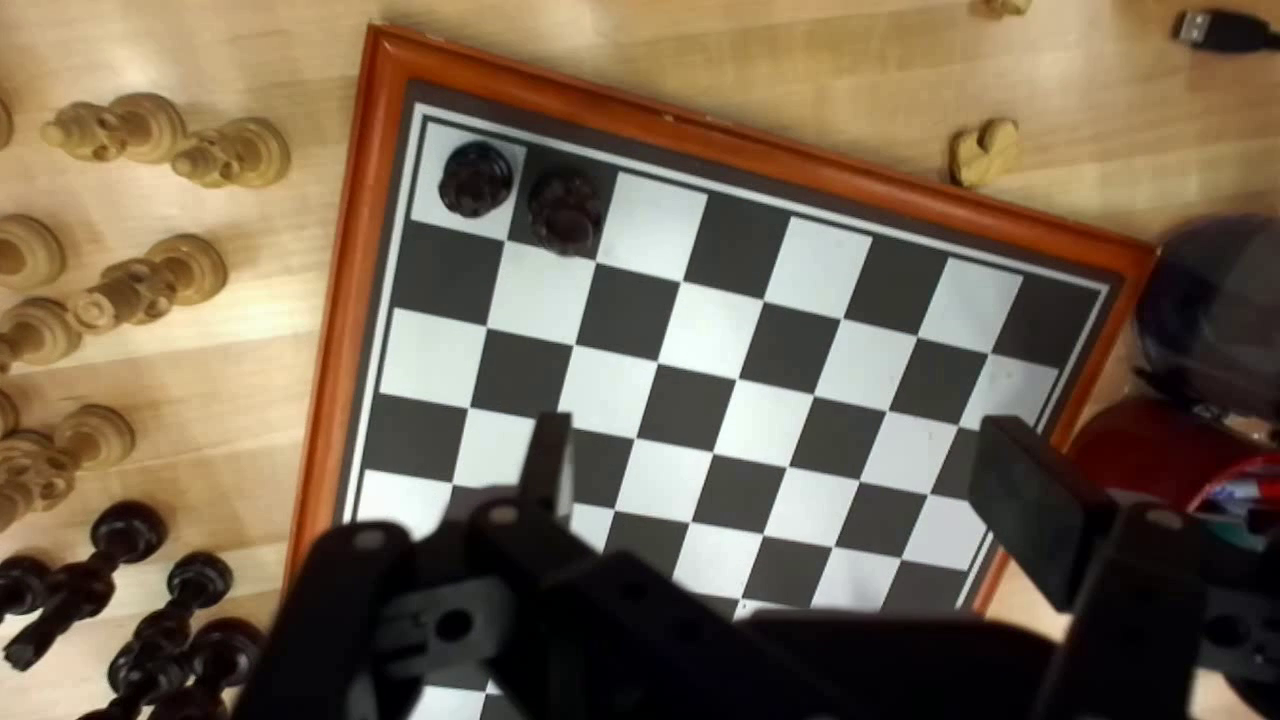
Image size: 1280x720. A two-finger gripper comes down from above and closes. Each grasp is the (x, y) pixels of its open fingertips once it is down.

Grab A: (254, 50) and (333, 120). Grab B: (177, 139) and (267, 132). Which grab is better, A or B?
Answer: B

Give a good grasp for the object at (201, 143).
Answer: [[185, 120], [264, 189]]

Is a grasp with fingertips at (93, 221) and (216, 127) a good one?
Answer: No

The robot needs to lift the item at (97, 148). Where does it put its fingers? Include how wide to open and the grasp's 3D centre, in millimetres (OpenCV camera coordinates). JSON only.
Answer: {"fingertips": [[49, 181], [165, 75]], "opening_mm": 59, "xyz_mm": [-192, -83, 264]}

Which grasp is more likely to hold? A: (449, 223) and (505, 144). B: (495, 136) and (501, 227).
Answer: A

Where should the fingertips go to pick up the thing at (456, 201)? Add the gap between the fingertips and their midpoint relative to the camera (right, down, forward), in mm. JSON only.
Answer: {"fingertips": [[469, 243], [479, 118]], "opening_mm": 46, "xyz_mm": [-63, -67, 278]}

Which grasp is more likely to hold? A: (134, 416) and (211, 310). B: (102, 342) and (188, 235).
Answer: B

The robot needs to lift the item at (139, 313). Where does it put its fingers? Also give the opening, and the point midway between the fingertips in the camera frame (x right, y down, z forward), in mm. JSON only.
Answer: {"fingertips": [[103, 232], [181, 342]], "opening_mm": 46, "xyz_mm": [-185, -26, 274]}

